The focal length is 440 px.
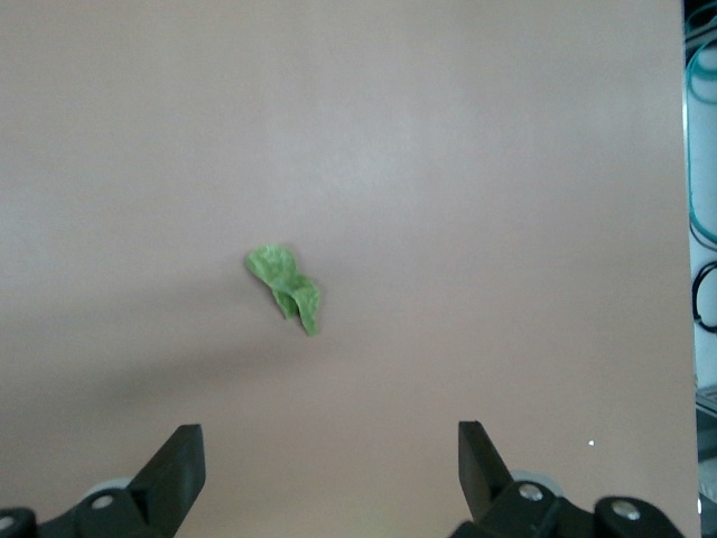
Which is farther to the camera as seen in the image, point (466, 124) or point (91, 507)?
point (466, 124)

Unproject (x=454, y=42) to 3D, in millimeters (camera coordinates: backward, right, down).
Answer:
(-566, 122, -300)

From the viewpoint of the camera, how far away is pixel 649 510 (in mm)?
95

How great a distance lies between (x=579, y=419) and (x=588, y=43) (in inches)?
21.82

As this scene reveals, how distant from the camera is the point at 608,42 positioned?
61.2 cm

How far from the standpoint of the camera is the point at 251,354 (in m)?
0.575

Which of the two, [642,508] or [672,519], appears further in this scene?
[672,519]

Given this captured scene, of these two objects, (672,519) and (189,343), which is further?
(672,519)

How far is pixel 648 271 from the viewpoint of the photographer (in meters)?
0.663

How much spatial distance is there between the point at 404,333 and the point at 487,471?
19.07 inches

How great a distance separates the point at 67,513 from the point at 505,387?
2.001 ft

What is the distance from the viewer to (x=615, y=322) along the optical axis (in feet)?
2.169

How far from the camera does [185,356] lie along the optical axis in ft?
1.832

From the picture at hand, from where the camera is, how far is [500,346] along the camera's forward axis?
62.4cm

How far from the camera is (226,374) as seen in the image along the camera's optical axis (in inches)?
22.49

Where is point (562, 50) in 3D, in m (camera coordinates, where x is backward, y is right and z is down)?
(-0.597, 0.280, -0.306)

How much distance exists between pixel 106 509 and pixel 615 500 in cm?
11.9

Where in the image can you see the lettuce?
(285,288)
